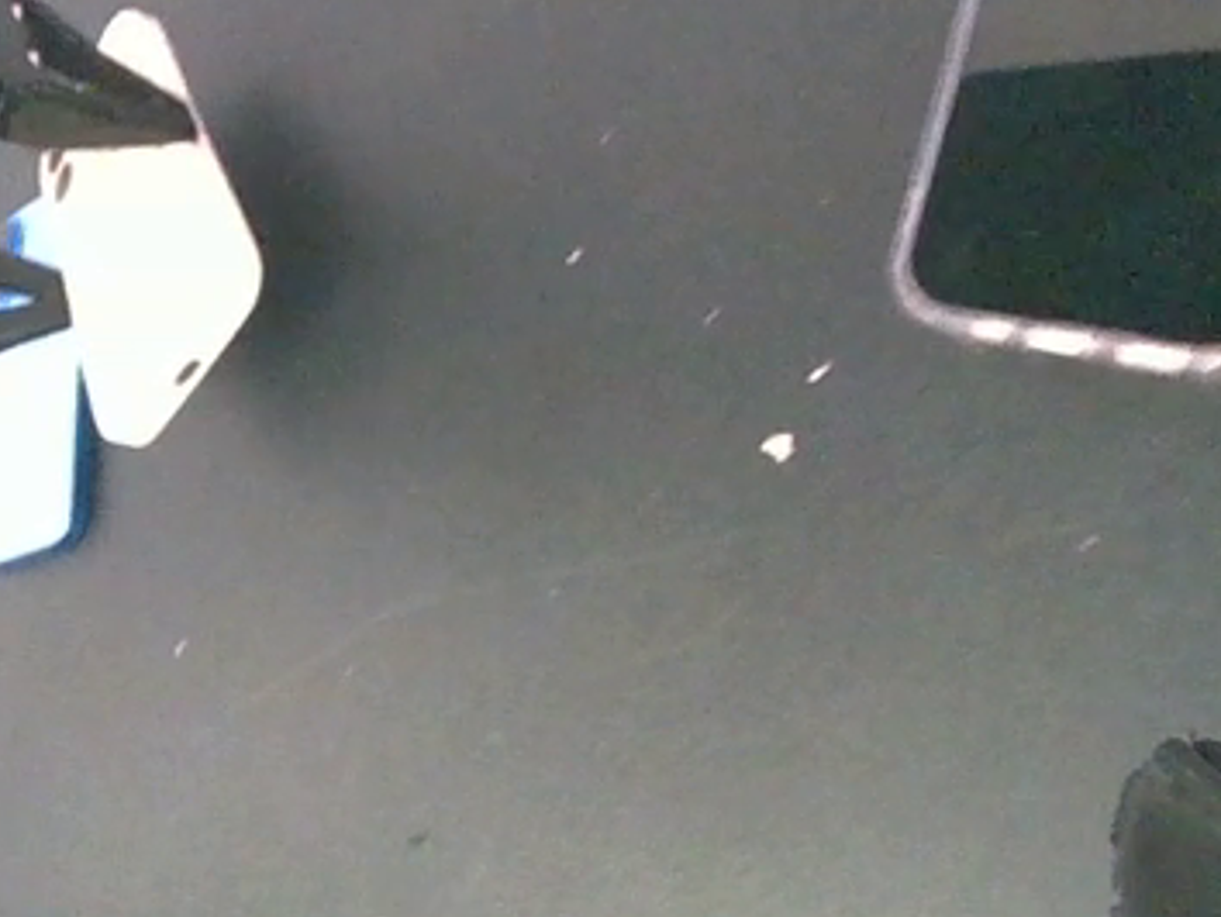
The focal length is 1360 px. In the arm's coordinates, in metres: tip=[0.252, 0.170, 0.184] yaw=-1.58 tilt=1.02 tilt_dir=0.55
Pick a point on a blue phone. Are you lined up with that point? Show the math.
Blue phone: pixel (29, 511)
Spot straight below the gripper: (1197, 832)
Offset right in the image: about -0.362 m
Offset up in the image: about 0.110 m
Image right, in the arm's axes = (cos(yaw), sin(yaw)) = (cos(-1.58), sin(-1.58)) = (-0.009, -1.000)
Image up, in the arm's axes = (-sin(yaw), cos(yaw)) = (1.000, -0.009)
Move = offset right * image right + offset up * image up = -0.362 * (-0.009, -1.000) + 0.110 * (1.000, -0.009) = (0.113, 0.361) m
New position = tip + move = (0.252, 0.170) + (0.113, 0.361) = (0.365, 0.531) m
Distance to move = sqrt(0.113^2 + 0.361^2) = 0.378 m
Lined up (within 0.02 m)? 0.378 >= 0.02, so no
